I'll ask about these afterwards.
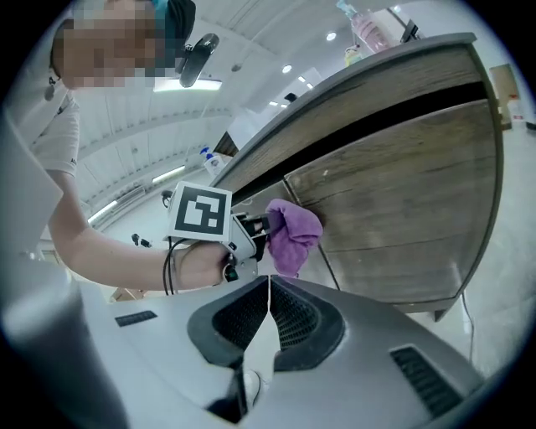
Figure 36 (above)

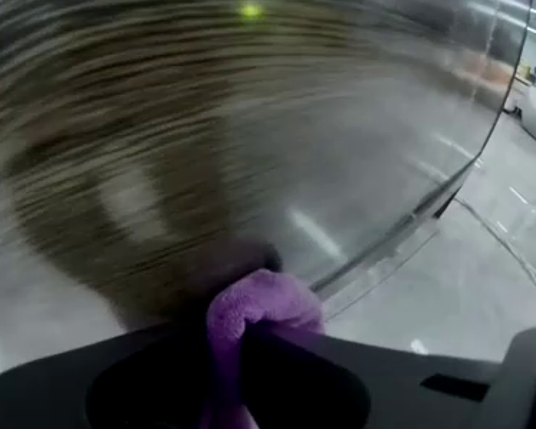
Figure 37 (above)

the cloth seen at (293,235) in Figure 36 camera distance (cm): 21.6
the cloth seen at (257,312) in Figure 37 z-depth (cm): 9.3
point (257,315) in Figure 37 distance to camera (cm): 9.3
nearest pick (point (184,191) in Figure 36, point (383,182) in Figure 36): point (184,191) in Figure 36
